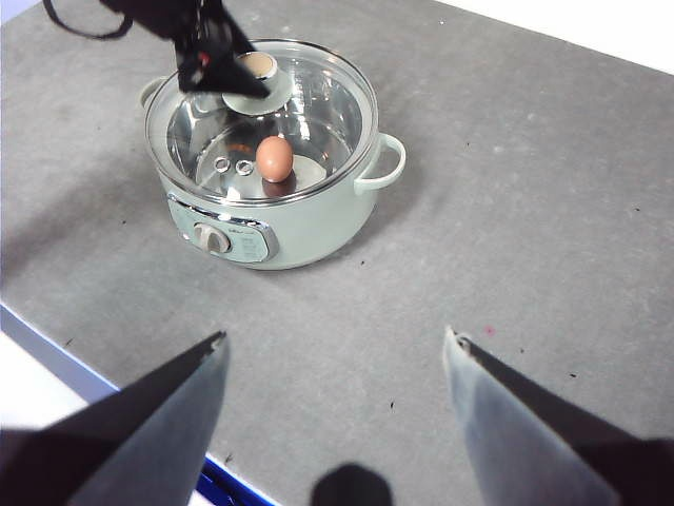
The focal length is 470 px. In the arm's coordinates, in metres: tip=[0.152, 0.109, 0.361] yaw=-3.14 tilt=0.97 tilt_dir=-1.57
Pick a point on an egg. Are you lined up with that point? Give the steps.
Egg: at (275, 158)
Where the gripper would land if lowered vertically: (338, 503)
Offset right in the picture ≈ -0.075 m
Offset up in the picture ≈ 0.320 m
Picture right, in the arm's axes = (cos(yaw), sin(yaw)) = (cos(-3.14), sin(-3.14)) = (-1.000, -0.002)
Picture up, in the arm's axes = (-sin(yaw), cos(yaw)) = (0.002, -1.000)
Move = offset right × picture right + offset up × picture up = -0.075 × (-1.000, -0.002) + 0.320 × (0.002, -1.000) = (0.076, -0.320) m
New position = tip + move = (0.152, 0.109) + (0.076, -0.320) = (0.228, -0.211) m
Length of the move = √(0.076² + (-0.320)²) = 0.329 m
Lined up (within 0.02 m)? 0.329 ≥ 0.02, so no
